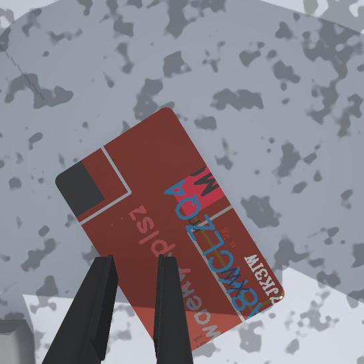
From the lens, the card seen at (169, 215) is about 0.119 m away.
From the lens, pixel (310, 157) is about 0.115 m away.
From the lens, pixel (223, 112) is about 0.117 m away.
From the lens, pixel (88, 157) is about 0.120 m away.
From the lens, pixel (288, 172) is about 0.116 m away.
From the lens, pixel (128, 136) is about 0.119 m away.
